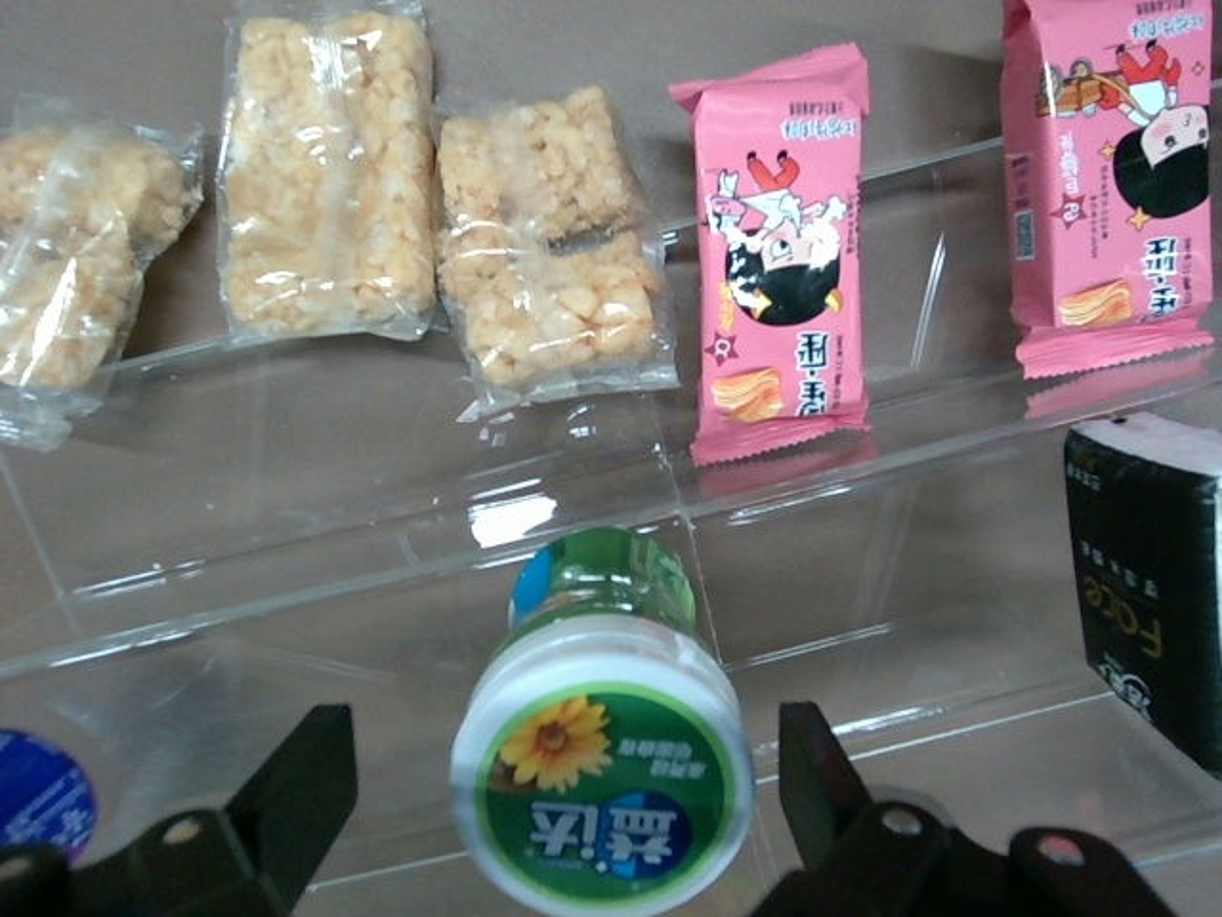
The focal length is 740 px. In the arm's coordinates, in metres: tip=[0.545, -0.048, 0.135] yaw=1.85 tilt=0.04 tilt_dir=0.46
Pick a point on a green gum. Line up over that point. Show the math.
Green gum: pixel (602, 753)
Spot straight below the gripper: (573, 712)
Error right in the image: about 0.007 m
Error up in the image: about 0.007 m (as if seen from straight overhead; perspective puts the point's pixel below the landing spot)
Image right, in the arm's axes = (cos(yaw), sin(yaw)) = (cos(1.85), sin(1.85)) = (-0.276, 0.961)
Image up, in the arm's axes = (-sin(yaw), cos(yaw)) = (-0.961, -0.276)
Move = error right * image right + error up * image up = 0.007 * (-0.276, 0.961) + 0.007 * (-0.961, -0.276) = (-0.009, 0.005) m
Goal = tip + move = (0.545, -0.048) + (-0.009, 0.005) = (0.536, -0.043) m
Distance to move = sqrt((-0.009)^2 + 0.005^2) = 0.010 m
Lined up already (within 0.02 m)? 0.010 < 0.02, so yes
